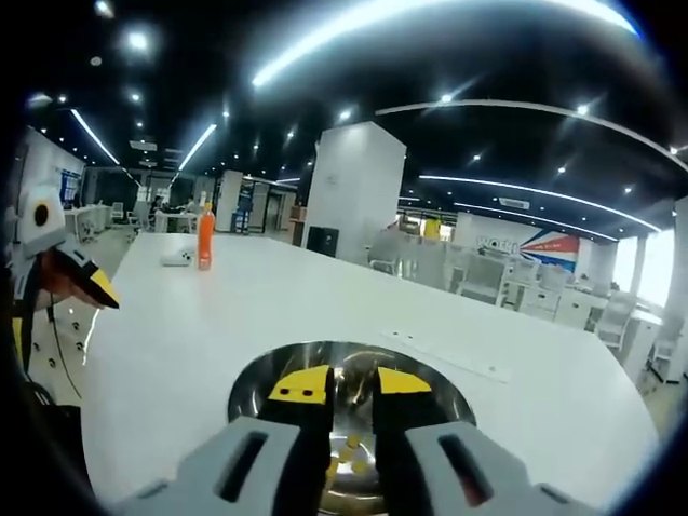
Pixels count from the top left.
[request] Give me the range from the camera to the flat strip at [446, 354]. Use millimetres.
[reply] It's about 403 mm away.
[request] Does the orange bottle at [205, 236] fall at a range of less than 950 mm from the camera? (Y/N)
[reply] Y
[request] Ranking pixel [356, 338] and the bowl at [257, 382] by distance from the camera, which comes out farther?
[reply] That would be pixel [356, 338].
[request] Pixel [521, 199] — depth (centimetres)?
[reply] 449.3 cm from the camera.
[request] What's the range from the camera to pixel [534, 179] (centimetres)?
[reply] About 326.7 cm.
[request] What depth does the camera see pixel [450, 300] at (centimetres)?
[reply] Close to 82.6 cm.
